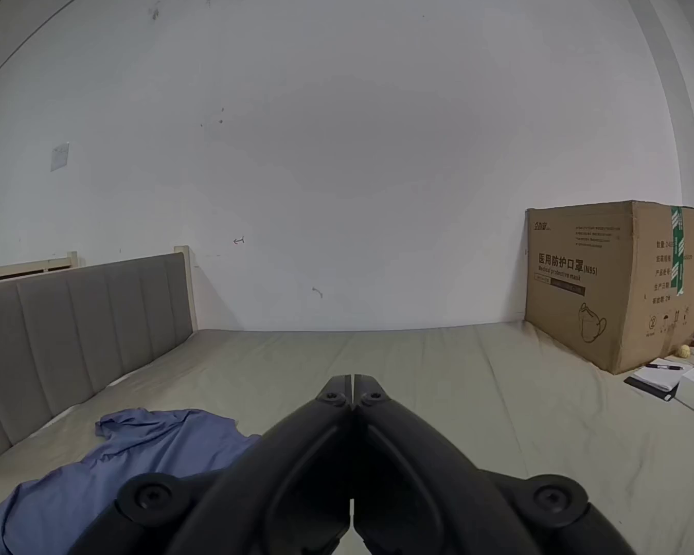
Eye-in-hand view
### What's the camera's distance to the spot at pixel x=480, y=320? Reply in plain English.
Roughly 119.4 cm from the viewpoint.

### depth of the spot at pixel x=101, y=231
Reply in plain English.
The depth is 121.8 cm.

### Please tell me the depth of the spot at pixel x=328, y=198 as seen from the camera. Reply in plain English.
It's 114.3 cm away.

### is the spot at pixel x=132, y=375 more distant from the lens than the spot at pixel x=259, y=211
No.

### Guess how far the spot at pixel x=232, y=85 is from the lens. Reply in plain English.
Maybe 107.6 cm.

